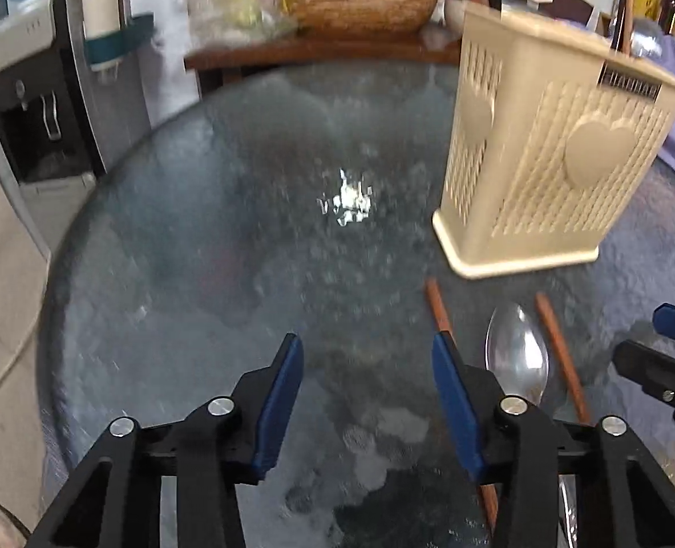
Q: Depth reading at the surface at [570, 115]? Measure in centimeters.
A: 12.3 cm.
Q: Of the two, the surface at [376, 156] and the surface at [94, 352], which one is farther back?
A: The surface at [376, 156].
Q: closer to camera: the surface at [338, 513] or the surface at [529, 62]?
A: The surface at [529, 62].
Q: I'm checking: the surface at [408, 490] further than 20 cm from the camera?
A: No.
